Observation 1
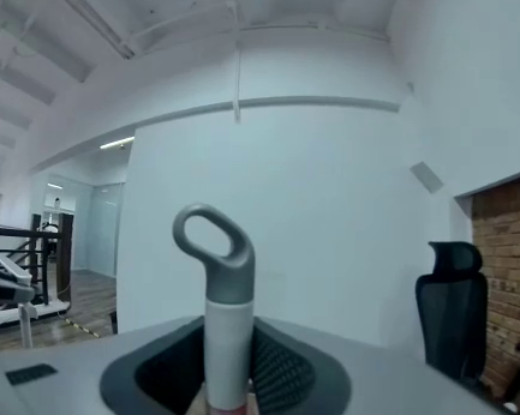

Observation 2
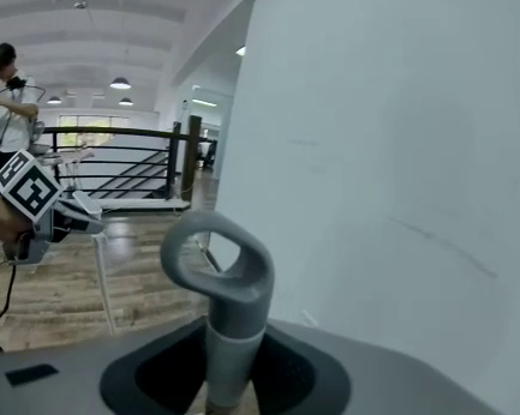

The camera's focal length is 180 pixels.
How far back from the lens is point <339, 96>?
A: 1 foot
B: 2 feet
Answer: B
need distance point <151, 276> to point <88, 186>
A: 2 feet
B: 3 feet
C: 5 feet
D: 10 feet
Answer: C
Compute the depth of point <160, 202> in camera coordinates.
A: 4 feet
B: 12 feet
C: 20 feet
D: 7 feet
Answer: D
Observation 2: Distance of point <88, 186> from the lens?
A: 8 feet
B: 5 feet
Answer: B
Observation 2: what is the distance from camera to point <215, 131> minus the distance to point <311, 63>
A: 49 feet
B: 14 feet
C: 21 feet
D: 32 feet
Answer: B
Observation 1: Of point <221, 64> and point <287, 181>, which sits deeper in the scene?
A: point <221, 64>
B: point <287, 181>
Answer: A
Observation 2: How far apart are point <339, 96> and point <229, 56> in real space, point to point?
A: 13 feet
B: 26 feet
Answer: A
